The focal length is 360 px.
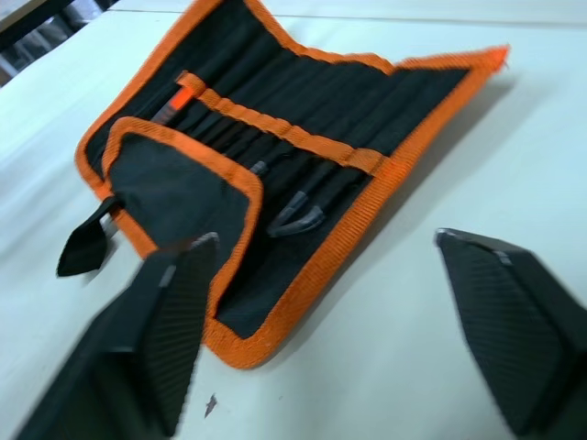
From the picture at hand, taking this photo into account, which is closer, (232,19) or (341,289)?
(341,289)

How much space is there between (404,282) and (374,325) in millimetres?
18

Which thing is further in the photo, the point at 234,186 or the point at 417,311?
the point at 234,186

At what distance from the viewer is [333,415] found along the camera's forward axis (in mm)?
107

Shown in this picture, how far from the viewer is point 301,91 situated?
20.4 cm

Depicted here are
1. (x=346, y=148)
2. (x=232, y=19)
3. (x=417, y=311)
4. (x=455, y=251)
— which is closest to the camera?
(x=455, y=251)

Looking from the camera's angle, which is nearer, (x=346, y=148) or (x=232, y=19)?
(x=346, y=148)

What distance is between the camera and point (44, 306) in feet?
0.64

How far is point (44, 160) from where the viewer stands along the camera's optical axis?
0.31m

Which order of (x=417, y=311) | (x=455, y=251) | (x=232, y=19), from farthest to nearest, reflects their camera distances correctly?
(x=232, y=19)
(x=417, y=311)
(x=455, y=251)

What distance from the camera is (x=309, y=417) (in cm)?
11.0

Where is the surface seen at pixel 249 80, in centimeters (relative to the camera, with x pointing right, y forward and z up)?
(-2.9, 23.5, 9.0)

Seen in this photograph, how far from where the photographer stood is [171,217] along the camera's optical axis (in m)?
0.18

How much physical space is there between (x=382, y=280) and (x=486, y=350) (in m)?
0.05

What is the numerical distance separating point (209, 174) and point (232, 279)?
0.06m

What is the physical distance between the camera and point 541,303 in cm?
6.2

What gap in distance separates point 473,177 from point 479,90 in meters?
0.05

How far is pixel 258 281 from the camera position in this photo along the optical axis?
5.53 inches

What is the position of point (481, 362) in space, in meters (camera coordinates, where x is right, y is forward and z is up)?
(0.044, 0.082, -0.034)

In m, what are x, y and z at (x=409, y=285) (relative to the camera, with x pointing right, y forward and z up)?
(0.039, 0.119, -0.023)

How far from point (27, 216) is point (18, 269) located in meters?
0.06

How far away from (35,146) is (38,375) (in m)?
0.26

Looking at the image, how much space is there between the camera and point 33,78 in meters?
0.50
